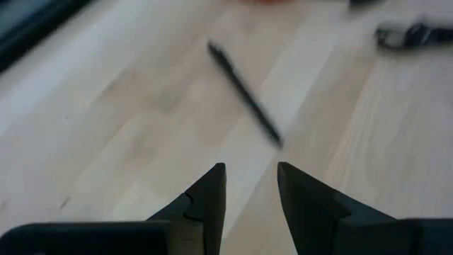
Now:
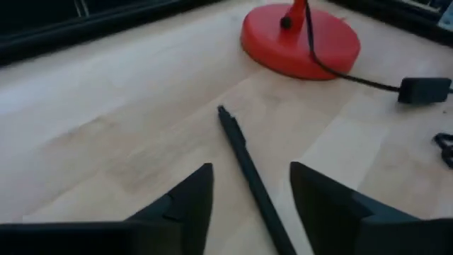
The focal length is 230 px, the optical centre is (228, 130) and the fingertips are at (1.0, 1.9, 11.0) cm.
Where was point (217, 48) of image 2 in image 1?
out of view
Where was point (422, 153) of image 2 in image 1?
[363, 46]
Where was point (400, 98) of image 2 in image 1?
[348, 3]
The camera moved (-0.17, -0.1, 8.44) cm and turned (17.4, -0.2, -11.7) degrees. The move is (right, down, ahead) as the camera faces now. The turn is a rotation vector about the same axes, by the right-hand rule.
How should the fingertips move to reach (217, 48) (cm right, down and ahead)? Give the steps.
Same point in image 1: out of view, so can't triangulate
Estimated depth ≈ 28.2 cm
Right of the camera = (x - centre x) · depth / focal length = (217 - 228) · 28.2 / 230 = -1.3 cm
Down from the camera = (y - centre y) · depth / focal length = (48 - 130) · 28.2 / 230 = -10.1 cm
Offset = (right, down, depth) - fingertips = (-1.3, -10.1, 28.2) - (1.0, 1.9, 11.0) = (-2.3, -12.0, 17.2) cm
Would the fingertips close on that exact spot? no
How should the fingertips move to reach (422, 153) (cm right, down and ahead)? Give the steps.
Same point in image 1: (363, 46)
Lens distortion: small
Without the rotation = (363, 46) rotated by (-17.4, 0.2, 11.7) degrees = (365, 146)
Disparity in x = 365 - 422 = -57 px
Pixels from centre = 365 - 228 = 137 px
Depth = (focal length · move right - pixels from centre · move ahead) / disparity = (230 · (-0.17) - 137 · 8.44) / (-57) = (-39.1 - 1156.28) / (-57) = -1195.38 / (-57) = 21.0 cm
Right of the camera ≈ 18.0 cm
Down from the camera ≈ 2.2 cm
Offset = (right, down, depth) - fingertips = (18.0, 2.2, 21.0) - (1.0, 1.9, 11.0) = (17.0, 0.3, 10.0) cm
Would the fingertips close on that exact spot? no
